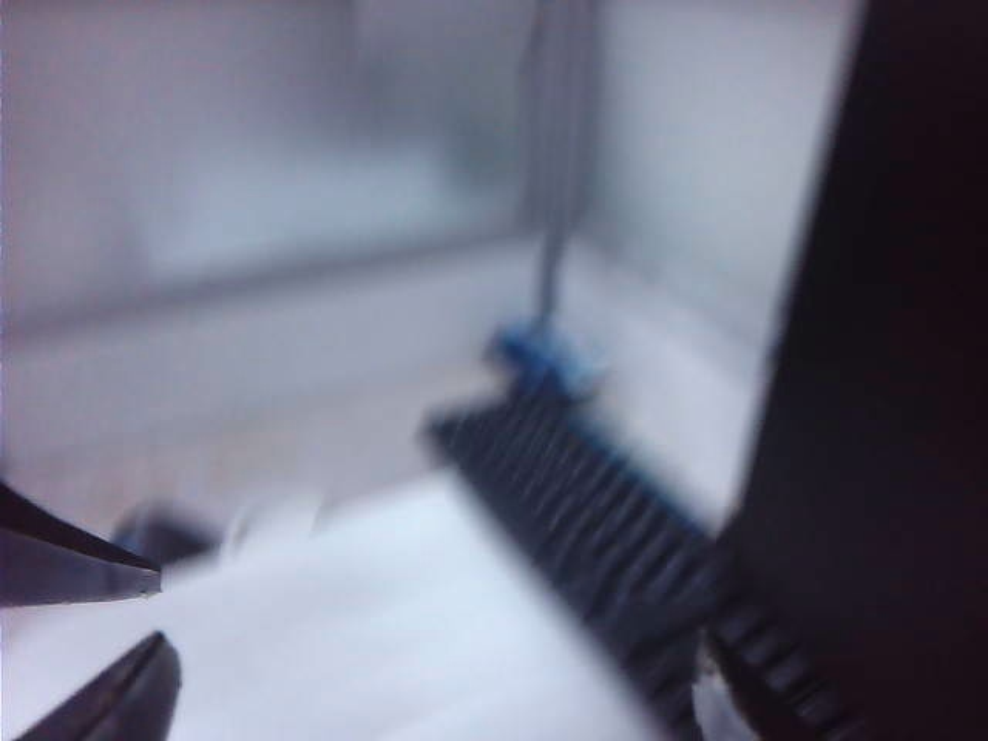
fingertip advance needed to reach the dark keyboard at (602, 527) ... 12.5 inches
the dark keyboard at (602, 527) side relative to gripper (left/right) ... right
